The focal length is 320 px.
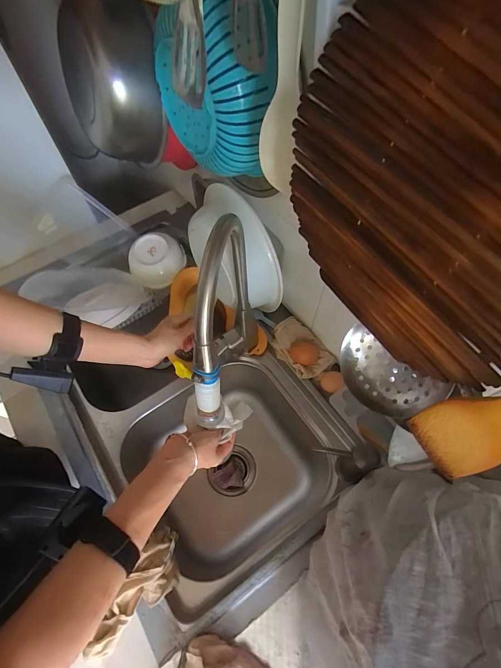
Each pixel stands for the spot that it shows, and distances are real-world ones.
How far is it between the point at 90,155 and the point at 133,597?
1566 mm

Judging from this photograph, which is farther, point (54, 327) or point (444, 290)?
point (54, 327)

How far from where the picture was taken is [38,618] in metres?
0.23

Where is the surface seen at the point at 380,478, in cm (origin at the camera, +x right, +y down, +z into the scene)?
(18.4, 20.9, 43.9)

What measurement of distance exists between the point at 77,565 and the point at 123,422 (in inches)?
14.03

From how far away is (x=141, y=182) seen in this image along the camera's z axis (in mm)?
1420

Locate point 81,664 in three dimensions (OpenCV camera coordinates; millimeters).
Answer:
(-615, 1213, 1049)

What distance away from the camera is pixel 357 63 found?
0.683ft

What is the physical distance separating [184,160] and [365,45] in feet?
2.05

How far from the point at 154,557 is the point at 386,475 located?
1.239 ft

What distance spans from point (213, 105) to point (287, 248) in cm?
26.2

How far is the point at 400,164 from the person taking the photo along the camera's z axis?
21.6 cm

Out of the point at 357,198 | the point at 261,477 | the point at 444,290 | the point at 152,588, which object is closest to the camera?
the point at 444,290

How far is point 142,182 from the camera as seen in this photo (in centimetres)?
141.7

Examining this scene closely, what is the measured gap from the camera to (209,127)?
1.452ft

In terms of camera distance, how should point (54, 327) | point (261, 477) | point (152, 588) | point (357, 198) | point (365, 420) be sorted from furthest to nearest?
1. point (261, 477)
2. point (365, 420)
3. point (152, 588)
4. point (54, 327)
5. point (357, 198)

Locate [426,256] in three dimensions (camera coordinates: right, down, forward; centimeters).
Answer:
(12.3, -5.2, 23.3)

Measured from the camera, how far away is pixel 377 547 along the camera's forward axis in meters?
0.29

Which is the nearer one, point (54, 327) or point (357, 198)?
point (357, 198)

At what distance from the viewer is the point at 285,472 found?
0.77m

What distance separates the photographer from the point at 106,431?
0.61m

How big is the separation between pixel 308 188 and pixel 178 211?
0.75m
